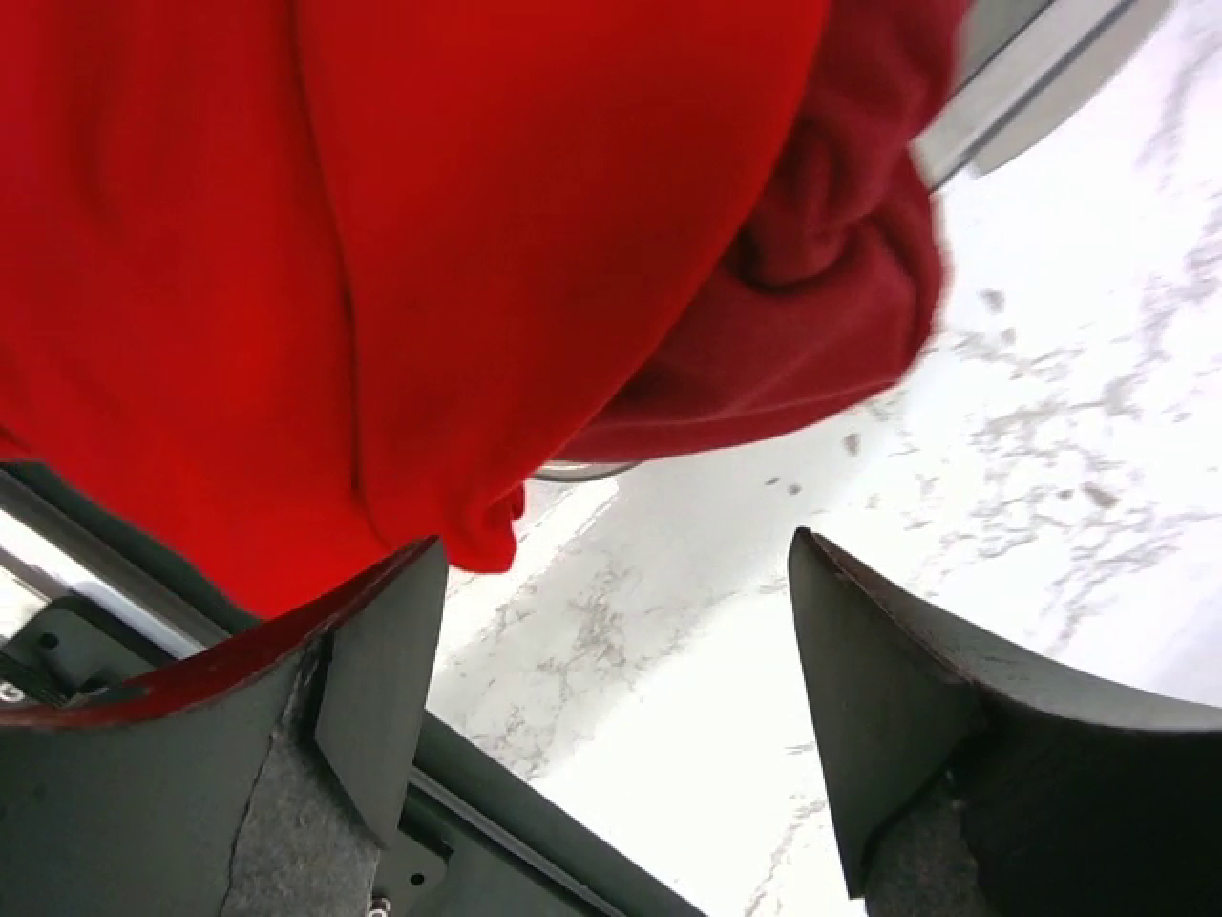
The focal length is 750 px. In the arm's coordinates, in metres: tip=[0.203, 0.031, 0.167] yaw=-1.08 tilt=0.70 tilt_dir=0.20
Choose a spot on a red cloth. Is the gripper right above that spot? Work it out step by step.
Red cloth: pixel (337, 256)
Spot straight below the gripper: (522, 424)
Error right in the image ≈ -0.049 m
Error up in the image ≈ 0.058 m
Image right, in the arm's axes = (cos(yaw), sin(yaw)) = (cos(-1.08), sin(-1.08)) = (0.471, -0.882)
Image up, in the arm's axes = (-sin(yaw), cos(yaw)) = (0.882, 0.471)
Move = error right × image right + error up × image up = -0.049 × (0.471, -0.882) + 0.058 × (0.882, 0.471) = (0.028, 0.071) m
New position = tip + move = (0.203, 0.031) + (0.028, 0.071) = (0.231, 0.102) m
Length of the move = √(0.028² + 0.071²) = 0.076 m
Lined up (within 0.02 m)? 0.076 ≥ 0.02, so no
